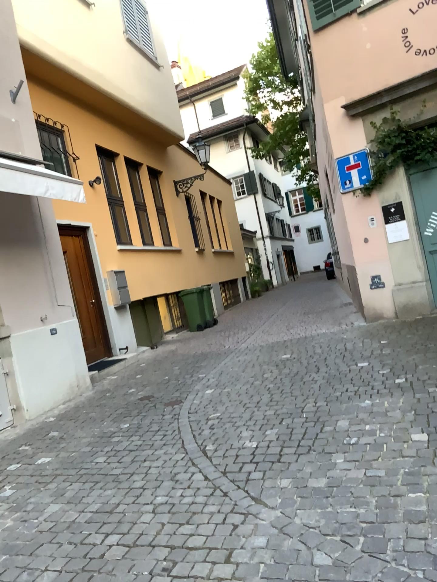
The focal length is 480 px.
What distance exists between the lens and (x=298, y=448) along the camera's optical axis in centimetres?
336

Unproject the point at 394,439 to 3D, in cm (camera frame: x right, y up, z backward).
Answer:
(116, -101, -318)

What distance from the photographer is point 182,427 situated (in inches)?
169

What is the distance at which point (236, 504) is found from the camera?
2.76 meters

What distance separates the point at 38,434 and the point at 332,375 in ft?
9.73

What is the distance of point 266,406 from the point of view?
4375 millimetres

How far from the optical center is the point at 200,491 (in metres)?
3.01

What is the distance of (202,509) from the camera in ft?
9.08

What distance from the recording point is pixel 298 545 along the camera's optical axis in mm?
2266

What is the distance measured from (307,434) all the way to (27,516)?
1952 mm

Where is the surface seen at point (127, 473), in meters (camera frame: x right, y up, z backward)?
(-0.64, -1.35, -3.47)

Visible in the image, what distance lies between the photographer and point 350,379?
465cm

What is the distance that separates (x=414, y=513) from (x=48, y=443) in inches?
128

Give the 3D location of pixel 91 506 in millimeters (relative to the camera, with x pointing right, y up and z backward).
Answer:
(-787, -1385, -3018)

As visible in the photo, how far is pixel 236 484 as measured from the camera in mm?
3012
